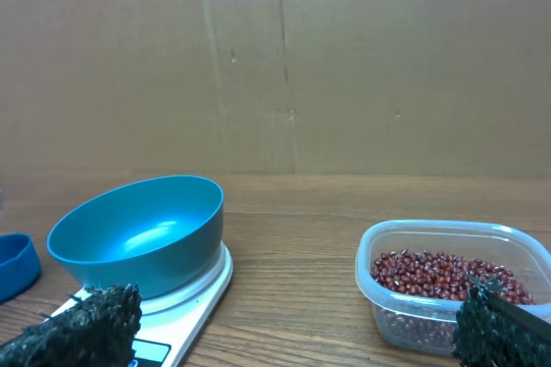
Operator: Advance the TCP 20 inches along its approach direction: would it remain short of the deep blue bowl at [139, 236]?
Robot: No
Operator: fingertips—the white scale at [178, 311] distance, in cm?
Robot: 26.7 centimeters
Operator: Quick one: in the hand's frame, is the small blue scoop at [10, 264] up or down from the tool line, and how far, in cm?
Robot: 16.6 centimeters down
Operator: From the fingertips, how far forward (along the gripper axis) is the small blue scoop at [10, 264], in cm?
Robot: 22.2 centimeters
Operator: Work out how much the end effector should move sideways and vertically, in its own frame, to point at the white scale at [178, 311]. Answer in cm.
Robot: 12.1 centimeters left, then 17.3 centimeters down
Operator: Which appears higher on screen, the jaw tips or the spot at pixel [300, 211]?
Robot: The spot at pixel [300, 211]
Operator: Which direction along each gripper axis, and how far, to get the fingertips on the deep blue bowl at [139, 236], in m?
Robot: 0.203 meters left, then 0.156 meters down, then 0.266 meters forward
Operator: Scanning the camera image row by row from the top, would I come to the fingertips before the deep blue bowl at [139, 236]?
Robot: No
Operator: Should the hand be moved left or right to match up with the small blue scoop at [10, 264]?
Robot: Left
